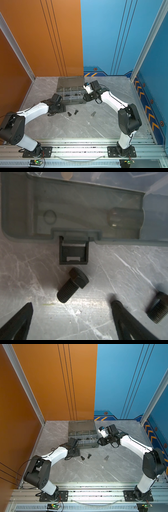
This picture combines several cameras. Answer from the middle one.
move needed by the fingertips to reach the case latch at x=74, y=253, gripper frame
Your fingertips get to the case latch at x=74, y=253 if you move the hand 0.2 centimetres right, 4.9 centimetres up and 1.7 centimetres forward.
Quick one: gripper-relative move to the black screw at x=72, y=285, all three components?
In the end effector's own frame, reaching the black screw at x=72, y=285 takes a move of 0.0 centimetres left, 1.0 centimetres up and 2.0 centimetres forward.
